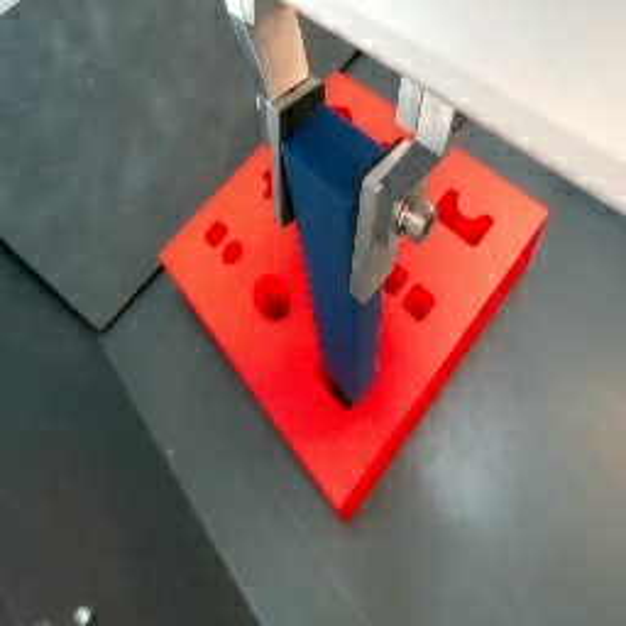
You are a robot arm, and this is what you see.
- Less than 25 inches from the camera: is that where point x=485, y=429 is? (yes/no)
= Yes.
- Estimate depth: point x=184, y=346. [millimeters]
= 359
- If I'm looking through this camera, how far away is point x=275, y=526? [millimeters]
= 284
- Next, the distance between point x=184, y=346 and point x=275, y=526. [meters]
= 0.152
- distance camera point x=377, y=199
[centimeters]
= 11.5
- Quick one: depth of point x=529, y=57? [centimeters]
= 6.1
